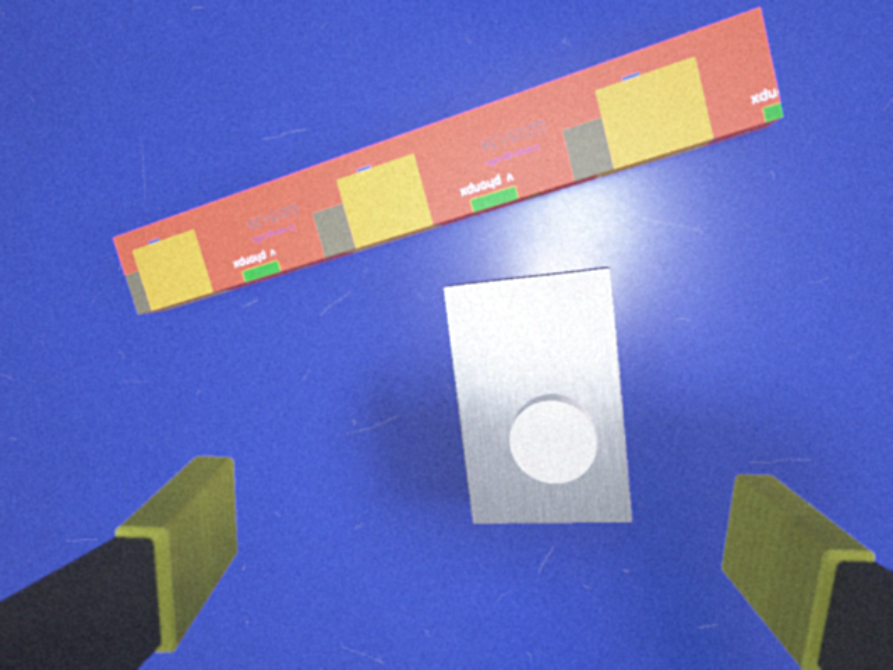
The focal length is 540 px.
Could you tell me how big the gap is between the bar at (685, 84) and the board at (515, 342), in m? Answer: 0.023 meters
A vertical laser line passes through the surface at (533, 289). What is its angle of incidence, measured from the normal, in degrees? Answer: 0 deg
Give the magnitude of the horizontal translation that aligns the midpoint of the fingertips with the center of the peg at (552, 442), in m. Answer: 0.016 meters
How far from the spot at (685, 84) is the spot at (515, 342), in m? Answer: 0.102 meters
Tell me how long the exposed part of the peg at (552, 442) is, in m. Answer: 0.010 meters
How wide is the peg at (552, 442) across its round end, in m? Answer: 0.030 meters
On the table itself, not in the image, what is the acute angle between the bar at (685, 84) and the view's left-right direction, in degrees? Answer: 16 deg
